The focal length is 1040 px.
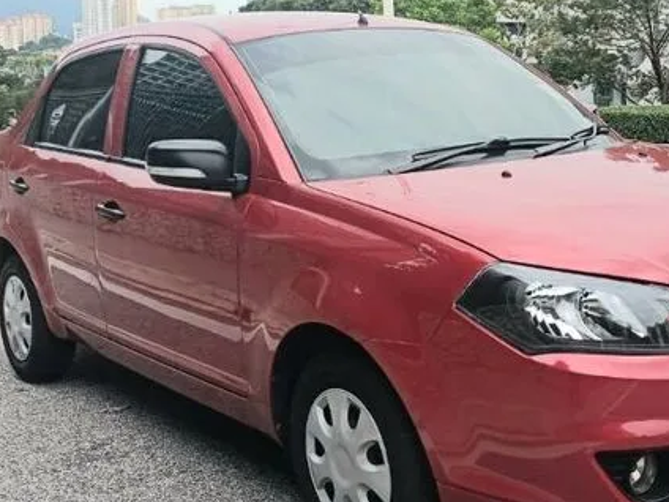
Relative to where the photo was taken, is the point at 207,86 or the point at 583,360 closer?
the point at 583,360

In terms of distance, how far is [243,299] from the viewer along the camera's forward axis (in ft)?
11.0

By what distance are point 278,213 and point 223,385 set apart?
72cm

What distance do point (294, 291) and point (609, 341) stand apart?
1.01m

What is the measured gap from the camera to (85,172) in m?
4.41

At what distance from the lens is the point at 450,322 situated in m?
2.58

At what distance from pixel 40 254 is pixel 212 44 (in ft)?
5.34

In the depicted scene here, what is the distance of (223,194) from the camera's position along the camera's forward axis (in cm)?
345

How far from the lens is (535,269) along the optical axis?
250cm

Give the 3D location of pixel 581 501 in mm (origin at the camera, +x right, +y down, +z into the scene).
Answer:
(586, 591, 2477)

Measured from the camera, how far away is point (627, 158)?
3420 mm

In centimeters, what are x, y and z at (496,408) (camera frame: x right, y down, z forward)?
(39, 38, 253)

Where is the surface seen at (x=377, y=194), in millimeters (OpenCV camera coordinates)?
(125, -162, 2981)

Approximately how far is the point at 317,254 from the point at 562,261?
77 cm

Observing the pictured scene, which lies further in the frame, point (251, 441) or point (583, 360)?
point (251, 441)

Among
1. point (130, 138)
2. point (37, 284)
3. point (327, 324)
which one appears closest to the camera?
point (327, 324)

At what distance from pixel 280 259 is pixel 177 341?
2.75 feet

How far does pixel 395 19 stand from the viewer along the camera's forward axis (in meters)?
4.36

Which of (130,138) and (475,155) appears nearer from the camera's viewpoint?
(475,155)

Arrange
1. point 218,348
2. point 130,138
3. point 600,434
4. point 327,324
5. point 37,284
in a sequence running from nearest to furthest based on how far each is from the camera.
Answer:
1. point 600,434
2. point 327,324
3. point 218,348
4. point 130,138
5. point 37,284

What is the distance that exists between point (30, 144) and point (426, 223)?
2.96 metres

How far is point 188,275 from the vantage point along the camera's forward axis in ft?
12.0

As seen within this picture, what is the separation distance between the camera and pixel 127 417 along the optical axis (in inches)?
186
